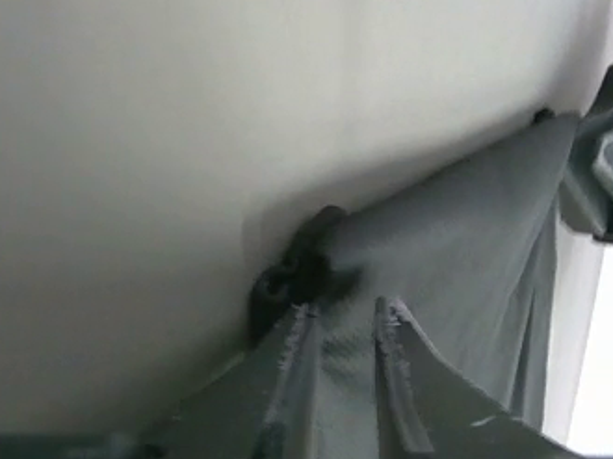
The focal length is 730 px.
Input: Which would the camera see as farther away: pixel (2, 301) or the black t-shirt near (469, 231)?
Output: The black t-shirt near (469, 231).
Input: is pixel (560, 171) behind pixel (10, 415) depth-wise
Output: Yep.
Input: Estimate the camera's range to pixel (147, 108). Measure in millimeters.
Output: About 107 millimetres.
